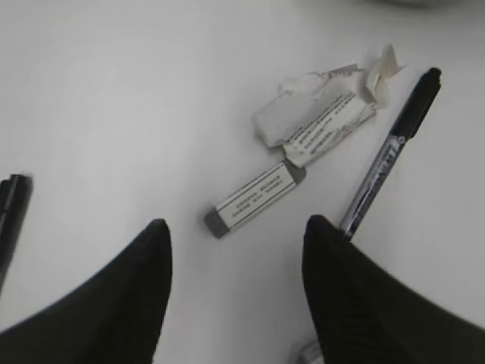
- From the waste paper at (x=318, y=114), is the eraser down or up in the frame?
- down
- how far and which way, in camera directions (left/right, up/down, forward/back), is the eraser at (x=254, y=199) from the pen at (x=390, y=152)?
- 0.080 meters to the left; 0.026 meters down; 0.016 meters back
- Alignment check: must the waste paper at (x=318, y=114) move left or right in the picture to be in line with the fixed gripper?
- left
